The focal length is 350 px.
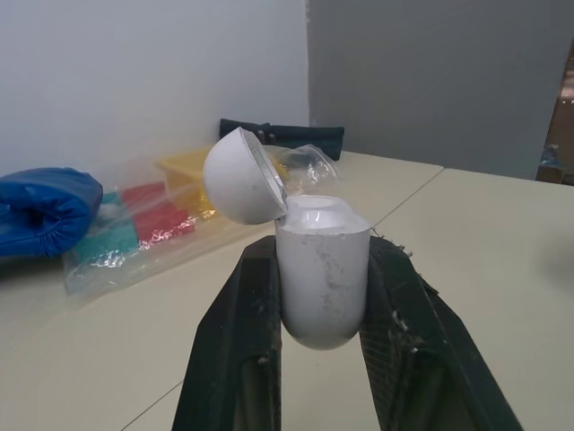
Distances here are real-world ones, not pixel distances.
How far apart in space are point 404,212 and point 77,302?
42.0 centimetres

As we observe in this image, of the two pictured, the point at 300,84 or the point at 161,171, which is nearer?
the point at 161,171

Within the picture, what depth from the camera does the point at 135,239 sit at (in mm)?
407

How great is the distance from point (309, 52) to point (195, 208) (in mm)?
625

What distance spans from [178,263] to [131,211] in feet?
0.368

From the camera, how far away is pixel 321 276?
70 mm

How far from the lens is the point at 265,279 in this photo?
0.229ft

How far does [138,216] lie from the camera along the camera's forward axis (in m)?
0.446

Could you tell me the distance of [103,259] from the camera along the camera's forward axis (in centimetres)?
37.8

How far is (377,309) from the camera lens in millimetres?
70

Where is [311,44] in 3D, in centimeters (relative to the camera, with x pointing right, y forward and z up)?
(6.0, 89.1, 43.8)

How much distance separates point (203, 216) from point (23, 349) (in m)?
0.231

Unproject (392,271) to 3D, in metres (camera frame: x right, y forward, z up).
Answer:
(0.021, 0.072, -0.011)

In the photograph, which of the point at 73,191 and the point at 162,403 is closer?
the point at 162,403

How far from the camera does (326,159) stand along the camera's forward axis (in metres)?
0.534

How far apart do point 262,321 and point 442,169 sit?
27.91 inches

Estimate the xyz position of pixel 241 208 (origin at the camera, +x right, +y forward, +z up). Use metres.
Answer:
(-0.010, 0.074, 0.002)

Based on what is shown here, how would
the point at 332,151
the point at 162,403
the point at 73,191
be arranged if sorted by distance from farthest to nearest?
the point at 332,151, the point at 73,191, the point at 162,403

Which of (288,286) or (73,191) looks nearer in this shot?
(288,286)

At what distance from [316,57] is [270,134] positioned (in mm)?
368

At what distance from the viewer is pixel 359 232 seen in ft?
0.232

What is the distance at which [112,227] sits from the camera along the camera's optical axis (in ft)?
1.416

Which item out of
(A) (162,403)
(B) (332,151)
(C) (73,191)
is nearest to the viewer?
(A) (162,403)
